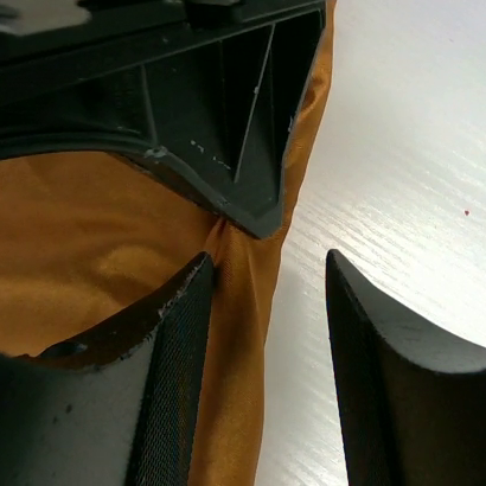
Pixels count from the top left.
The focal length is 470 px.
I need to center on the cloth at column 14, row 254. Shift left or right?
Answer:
left
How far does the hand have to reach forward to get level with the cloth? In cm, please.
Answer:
1.9 cm
